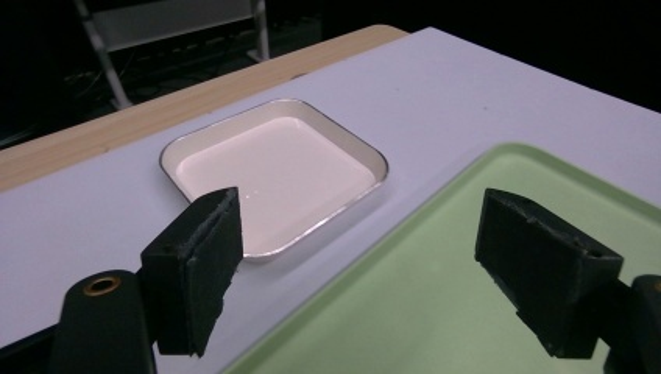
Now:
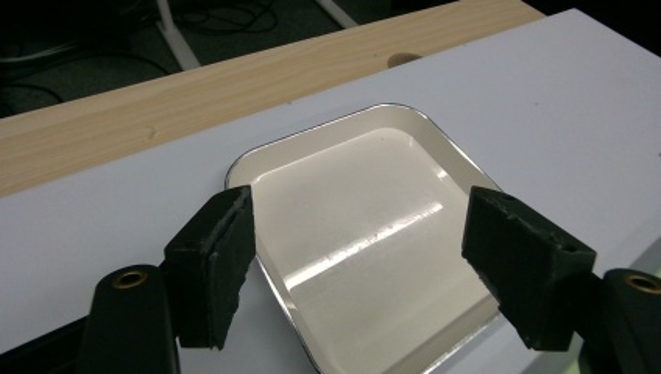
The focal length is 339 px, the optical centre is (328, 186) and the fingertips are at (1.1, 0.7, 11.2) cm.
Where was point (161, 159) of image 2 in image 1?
[112, 159]
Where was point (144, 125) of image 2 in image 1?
[99, 146]
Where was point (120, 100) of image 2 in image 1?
[79, 132]
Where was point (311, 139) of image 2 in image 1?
[223, 128]
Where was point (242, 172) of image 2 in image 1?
[171, 155]
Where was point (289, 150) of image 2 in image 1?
[207, 137]
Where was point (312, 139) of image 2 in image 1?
[225, 128]
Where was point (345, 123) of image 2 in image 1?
[249, 115]
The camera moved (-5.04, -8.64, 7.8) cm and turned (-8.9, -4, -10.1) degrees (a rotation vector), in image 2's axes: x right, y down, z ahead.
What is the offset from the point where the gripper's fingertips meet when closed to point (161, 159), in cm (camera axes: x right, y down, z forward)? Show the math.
Match in image 1: (112, 159)
Lens distortion: small
Without the rotation = (112, 159) rotated by (8.9, 4, 10.1) degrees = (150, 72)
Shift in y = 72 − 159 = -87 px
Pixels from centre = 72 − 186 = -114 px
Depth = (focal length × move down − pixels from centre × move ahead) ÷ shift = (339 × (-8.64) − (-114) × 7.8) ÷ (-87) = (-2928.96 − (-889.2)) ÷ (-87) = -2039.76 ÷ (-87) = 23.4 cm
Right of the camera ≈ -11.7 cm
Down from the camera ≈ -1.9 cm
From the fingertips = (right, down, depth) − fingertips = (-11.7, -1.9, 23.4) − (1.1, 0.7, 11.2) = (-12.8, -2.6, 12.2) cm
If I closed now, would that point be between the fingertips? no
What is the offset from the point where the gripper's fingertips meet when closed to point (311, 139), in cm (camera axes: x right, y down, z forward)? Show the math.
Match in image 1: (223, 128)
Lens distortion: small
Without the rotation = (223, 128) rotated by (8.9, 4, 10.1) degrees = (261, 57)
Shift in y = 57 − 139 = -82 px
Pixels from centre = 57 − 186 = -129 px
Depth = (focal length × move down − pixels from centre × move ahead) ÷ shift = (339 × (-8.64) − (-129) × 7.8) ÷ (-82) = (-2928.96 − (-1006.2)) ÷ (-82) = -1922.76 ÷ (-82) = 23.4 cm
Right of the camera = (x − centre x) × depth ÷ focal length = (311 − 328) × 23.4 ÷ 339 = -1.2 cm
Down from the camera = (y − centre y) × depth ÷ focal length = (139 − 186) × 23.4 ÷ 339 = -3.2 cm
From the fingertips = (right, down, depth) − fingertips = (-1.2, -3.2, 23.4) − (1.1, 0.7, 11.2) = (-2.3, -3.9, 12.2) cm
If I closed now, would that point be between the fingertips? no
